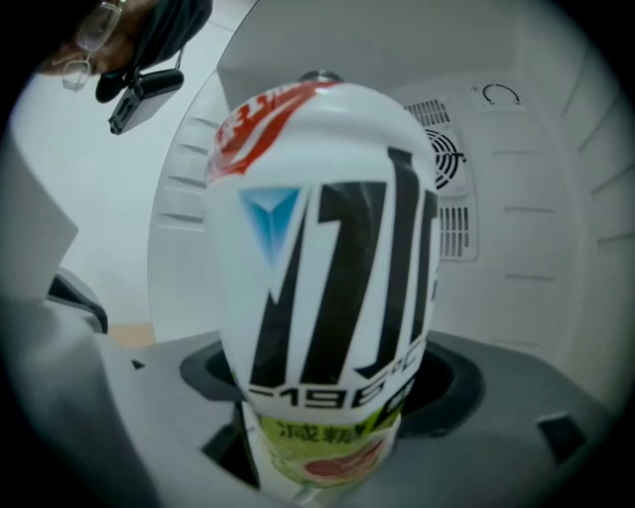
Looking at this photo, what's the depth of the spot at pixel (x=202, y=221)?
40.9 centimetres
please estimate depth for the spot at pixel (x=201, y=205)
40.3 centimetres
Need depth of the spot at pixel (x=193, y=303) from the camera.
35.8 centimetres
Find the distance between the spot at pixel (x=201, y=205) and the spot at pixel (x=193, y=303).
30.8 centimetres
